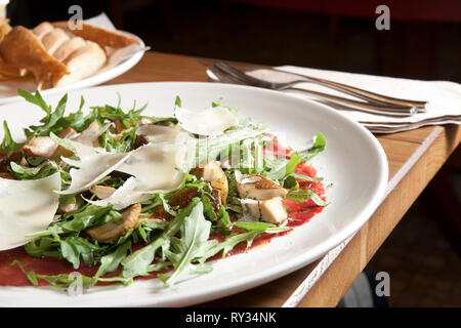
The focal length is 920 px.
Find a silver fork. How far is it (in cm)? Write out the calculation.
Location: (364, 94)
Endpoints: (208, 68), (423, 111)
Apparent span = √((423 - 208)² + (111 - 68)²) = 219 px
True span ≈ 17.1 cm
Distance from the camera = focal length · true span / apparent span = 920 · 17.1 / 219 = 71.8 cm
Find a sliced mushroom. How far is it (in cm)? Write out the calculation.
Location: (186, 199)
Endpoints: (154, 210), (220, 195)
Apparent span = √((220 - 154)² + (210 - 195)²) = 68 px
True span ≈ 4.1 cm
Distance from the camera = focal length · true span / apparent span = 920 · 4.1 / 68 = 55.5 cm
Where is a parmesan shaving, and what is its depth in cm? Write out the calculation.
Location: (206, 120)
Endpoints: (176, 118), (238, 121)
Apparent span = √((238 - 176)² + (121 - 118)²) = 62 px
True span ≈ 4.1 cm
Distance from the camera = focal length · true span / apparent span = 920 · 4.1 / 62 = 60.8 cm
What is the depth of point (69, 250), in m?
0.50
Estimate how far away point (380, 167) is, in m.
0.57
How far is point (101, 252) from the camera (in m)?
0.52
